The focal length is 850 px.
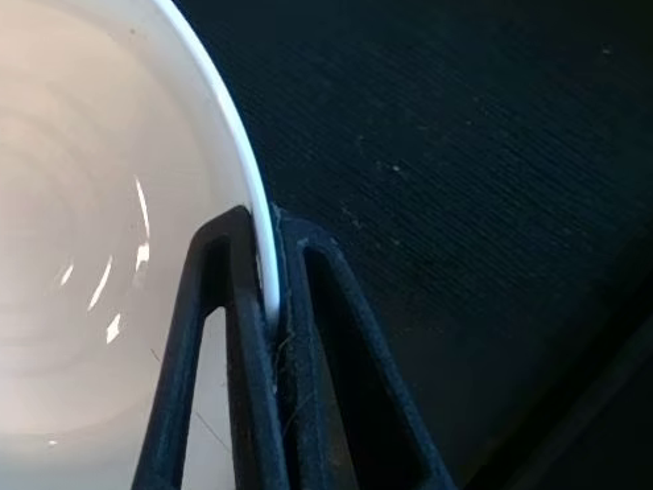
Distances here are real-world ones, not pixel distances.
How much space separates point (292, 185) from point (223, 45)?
1.32 inches

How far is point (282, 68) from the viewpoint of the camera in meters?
0.183

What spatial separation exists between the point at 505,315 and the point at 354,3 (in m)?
0.073

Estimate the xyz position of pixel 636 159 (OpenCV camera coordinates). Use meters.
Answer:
(0.062, -0.017, 0.185)

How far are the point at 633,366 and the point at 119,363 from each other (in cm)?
10.9

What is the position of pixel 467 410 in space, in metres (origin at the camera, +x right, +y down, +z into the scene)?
(0.030, 0.036, 0.193)

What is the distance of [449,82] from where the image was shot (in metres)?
0.183

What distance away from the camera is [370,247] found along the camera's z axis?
0.617 ft

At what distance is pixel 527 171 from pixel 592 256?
0.023 meters

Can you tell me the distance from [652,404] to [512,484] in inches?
1.40

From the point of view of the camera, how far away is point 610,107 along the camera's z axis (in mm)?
183

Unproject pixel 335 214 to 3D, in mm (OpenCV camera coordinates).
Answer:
(1, -6, 187)

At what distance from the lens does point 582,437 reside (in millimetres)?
199

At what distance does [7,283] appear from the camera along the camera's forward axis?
16.4 cm

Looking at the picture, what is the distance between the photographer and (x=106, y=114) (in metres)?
0.156

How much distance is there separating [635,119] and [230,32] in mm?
85

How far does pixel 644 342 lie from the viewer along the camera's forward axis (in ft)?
0.622

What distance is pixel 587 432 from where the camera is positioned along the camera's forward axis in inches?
7.83
